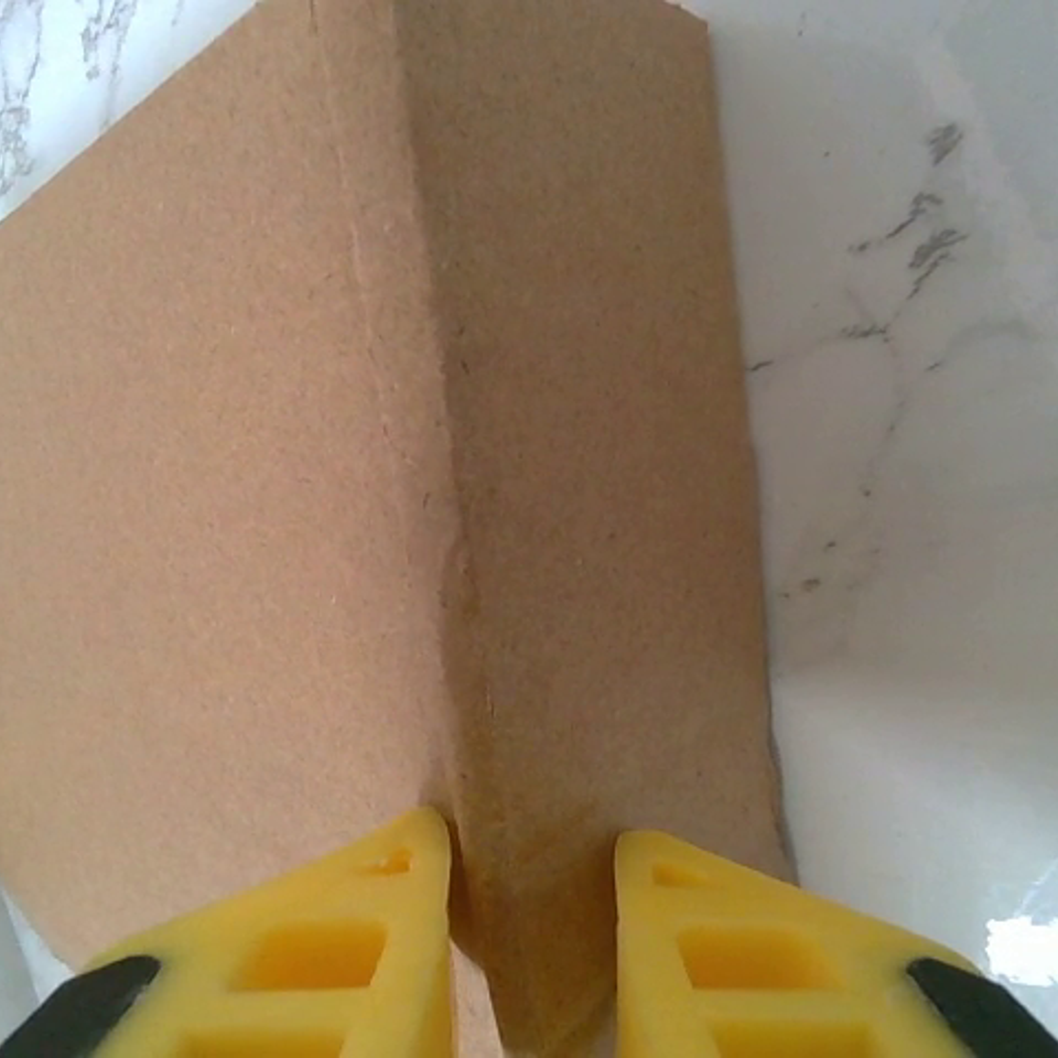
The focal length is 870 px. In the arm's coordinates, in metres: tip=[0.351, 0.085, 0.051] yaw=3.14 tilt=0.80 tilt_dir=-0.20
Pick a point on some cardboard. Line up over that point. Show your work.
Cardboard: at (305, 468)
Where the gripper would land: (732, 747)
Gap right in the picture ≈ -0.022 m
Gap up in the picture ≈ 0.042 m
Picture right, in the arm's axes = (cos(yaw), sin(yaw)) = (cos(3.14), sin(3.14)) = (-1.000, 0.002)
Picture up, in the arm's axes = (-sin(yaw), cos(yaw)) = (-0.002, -1.000)
Move = gap right × picture right + gap up × picture up = -0.022 × (-1.000, 0.002) + 0.042 × (-0.002, -1.000) = (0.022, -0.042) m
New position = tip + move = (0.351, 0.085) + (0.022, -0.042) = (0.373, 0.043) m
Distance to move = √(0.022² + (-0.042)²) = 0.047 m
Lined up to begin with (within 0.02 m)? 0.047 ≥ 0.02, so no
